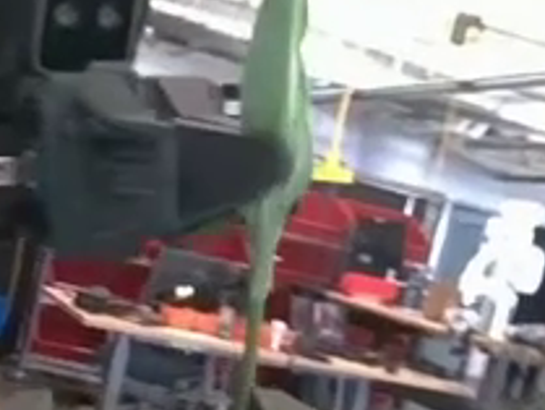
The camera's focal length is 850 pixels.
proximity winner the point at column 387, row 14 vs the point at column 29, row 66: The point at column 29, row 66.
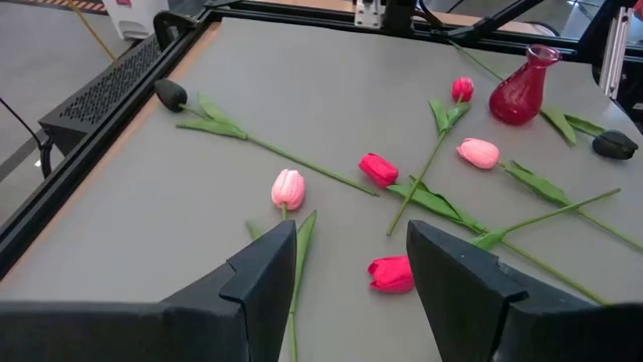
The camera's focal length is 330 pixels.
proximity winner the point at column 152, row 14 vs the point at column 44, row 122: The point at column 44, row 122.
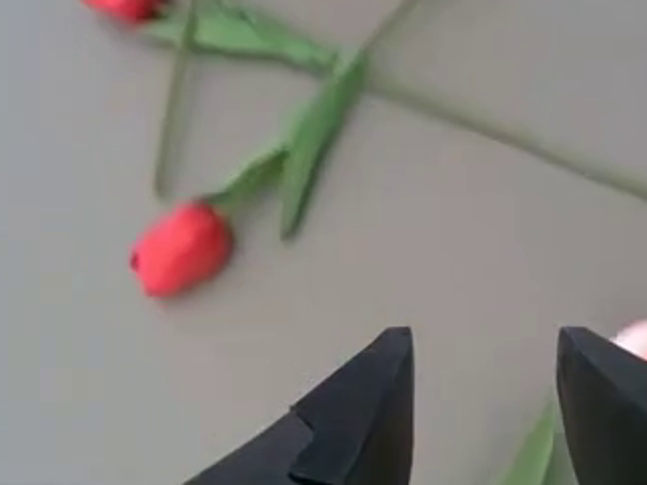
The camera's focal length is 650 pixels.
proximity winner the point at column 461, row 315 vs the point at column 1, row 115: The point at column 461, row 315.
